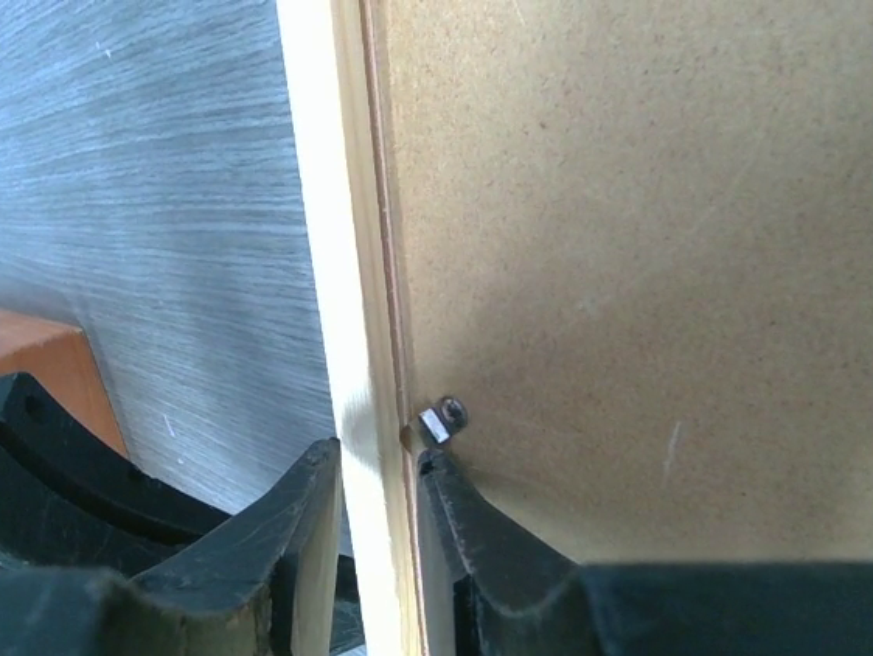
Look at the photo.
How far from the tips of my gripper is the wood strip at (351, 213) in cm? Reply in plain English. roughly 5.4 cm
